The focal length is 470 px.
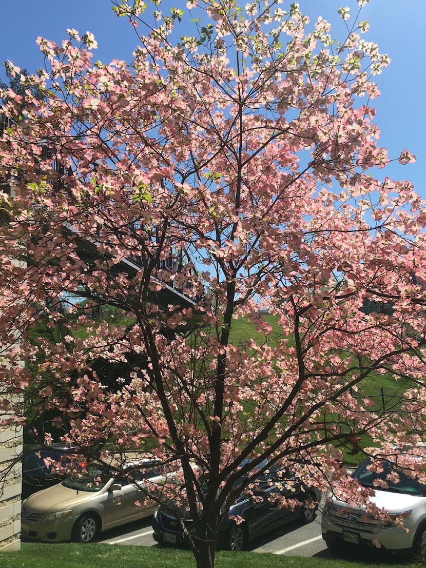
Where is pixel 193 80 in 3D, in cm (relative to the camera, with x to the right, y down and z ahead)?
(-19, -196, 454)

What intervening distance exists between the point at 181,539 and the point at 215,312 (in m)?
7.61

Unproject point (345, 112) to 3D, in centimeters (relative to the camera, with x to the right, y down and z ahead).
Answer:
(113, -147, 404)

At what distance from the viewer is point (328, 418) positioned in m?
10.3

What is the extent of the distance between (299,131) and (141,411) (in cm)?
342

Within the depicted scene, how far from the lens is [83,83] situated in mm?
4420

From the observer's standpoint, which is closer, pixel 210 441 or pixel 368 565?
pixel 210 441

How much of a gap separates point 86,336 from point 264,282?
1985 centimetres

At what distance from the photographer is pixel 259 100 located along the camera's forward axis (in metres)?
4.42

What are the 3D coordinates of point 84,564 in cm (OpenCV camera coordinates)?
(-201, 439, 749)

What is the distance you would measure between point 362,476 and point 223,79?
8.80 meters

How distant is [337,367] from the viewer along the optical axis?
18.3 ft

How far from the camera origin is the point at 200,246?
4.29 metres

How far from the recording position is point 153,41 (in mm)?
4622

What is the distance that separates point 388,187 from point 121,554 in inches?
317

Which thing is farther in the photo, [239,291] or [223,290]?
[239,291]

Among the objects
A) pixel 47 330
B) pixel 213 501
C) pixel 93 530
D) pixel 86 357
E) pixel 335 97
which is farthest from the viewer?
pixel 47 330

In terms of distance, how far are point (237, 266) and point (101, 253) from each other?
138 cm

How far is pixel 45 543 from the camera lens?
9896 mm

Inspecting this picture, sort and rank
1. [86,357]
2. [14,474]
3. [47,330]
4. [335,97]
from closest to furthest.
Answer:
[335,97] < [86,357] < [14,474] < [47,330]

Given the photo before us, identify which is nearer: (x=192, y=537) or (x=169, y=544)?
(x=192, y=537)

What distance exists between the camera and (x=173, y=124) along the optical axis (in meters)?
4.46

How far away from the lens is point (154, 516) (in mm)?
10736
